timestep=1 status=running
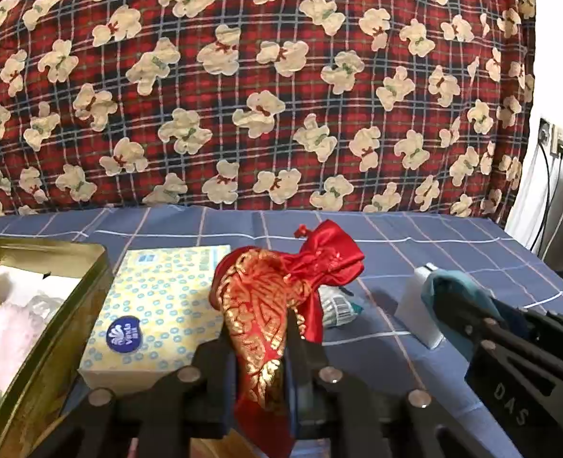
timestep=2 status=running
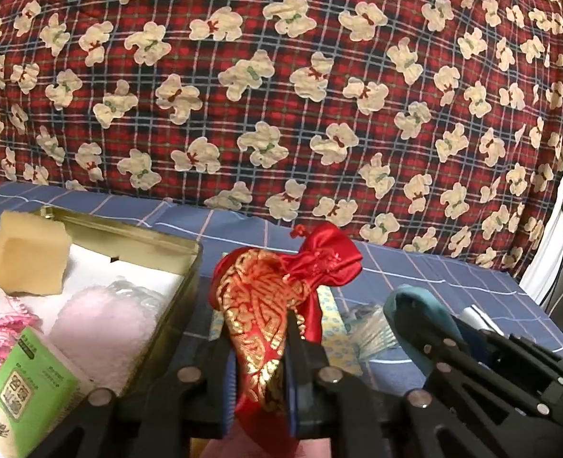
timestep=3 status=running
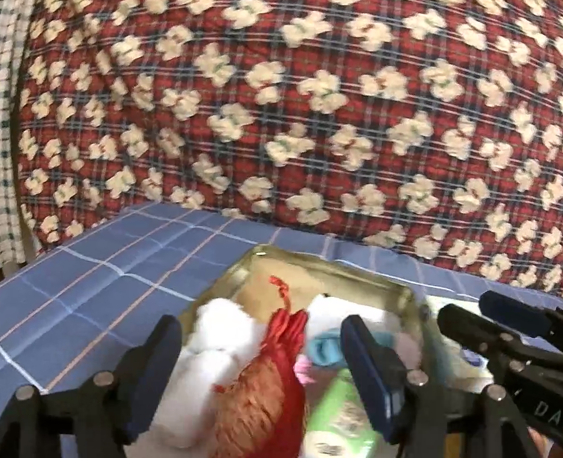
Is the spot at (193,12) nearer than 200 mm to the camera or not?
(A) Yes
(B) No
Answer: B
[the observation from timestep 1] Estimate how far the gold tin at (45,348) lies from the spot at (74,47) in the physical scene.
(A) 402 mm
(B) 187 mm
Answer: A
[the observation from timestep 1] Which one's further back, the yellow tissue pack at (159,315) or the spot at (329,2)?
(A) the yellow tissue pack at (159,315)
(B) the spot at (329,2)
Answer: B
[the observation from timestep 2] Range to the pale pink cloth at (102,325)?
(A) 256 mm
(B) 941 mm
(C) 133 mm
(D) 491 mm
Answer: C
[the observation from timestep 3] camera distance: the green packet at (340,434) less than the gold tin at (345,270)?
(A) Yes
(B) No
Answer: A
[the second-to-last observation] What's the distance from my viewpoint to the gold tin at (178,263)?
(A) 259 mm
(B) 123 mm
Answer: A
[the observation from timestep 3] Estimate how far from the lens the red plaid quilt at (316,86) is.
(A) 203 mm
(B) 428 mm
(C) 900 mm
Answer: B
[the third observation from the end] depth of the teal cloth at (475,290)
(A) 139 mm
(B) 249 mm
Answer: A
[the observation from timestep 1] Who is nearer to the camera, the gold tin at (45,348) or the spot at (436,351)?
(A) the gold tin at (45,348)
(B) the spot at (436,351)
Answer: A
